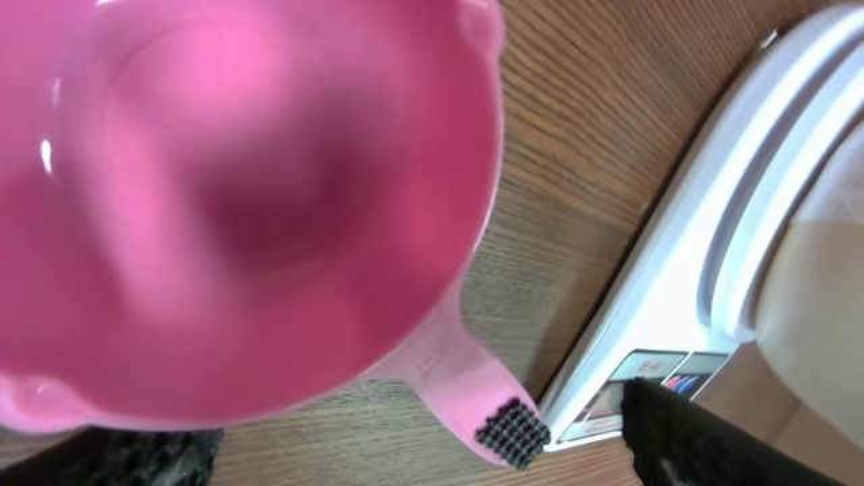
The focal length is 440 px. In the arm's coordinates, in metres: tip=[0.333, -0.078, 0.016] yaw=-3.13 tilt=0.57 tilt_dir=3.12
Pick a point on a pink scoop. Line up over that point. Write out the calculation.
Pink scoop: pixel (250, 142)
Spot straight below the gripper: (366, 322)
Offset right in the image ~ -0.021 m
Offset up in the image ~ 0.052 m
Image right, in the arm's axes = (cos(yaw), sin(yaw)) = (cos(-3.13), sin(-3.13)) = (-1.000, -0.012)
Image up, in the arm's axes = (-sin(yaw), cos(yaw)) = (0.012, -1.000)
Move = offset right * image right + offset up * image up = -0.021 * (-1.000, -0.012) + 0.052 * (0.012, -1.000) = (0.022, -0.052) m
Goal = tip + move = (0.333, -0.078) + (0.022, -0.052) = (0.355, -0.130) m
Distance to move = sqrt(0.022**2 + (-0.052)**2) = 0.056 m
Lined up before the move (within 0.02 m)? 0.056 >= 0.02, so no
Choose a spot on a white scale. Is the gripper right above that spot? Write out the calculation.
White scale: pixel (667, 328)
Spot straight below the gripper: (366, 322)
Offset right in the image ~ 0.126 m
Offset up in the image ~ -0.040 m
Image right, in the arm's axes = (cos(yaw), sin(yaw)) = (cos(-3.13), sin(-3.13)) = (-1.000, -0.012)
Image up, in the arm's axes = (-sin(yaw), cos(yaw)) = (0.012, -1.000)
Move = offset right * image right + offset up * image up = 0.126 * (-1.000, -0.012) + (-0.040) * (0.012, -1.000) = (-0.126, 0.038) m
Goal = tip + move = (0.333, -0.078) + (-0.126, 0.038) = (0.207, -0.040) m
Distance to move = sqrt((-0.126)**2 + 0.038**2) = 0.132 m
Lined up (within 0.02 m)? 0.132 >= 0.02, so no
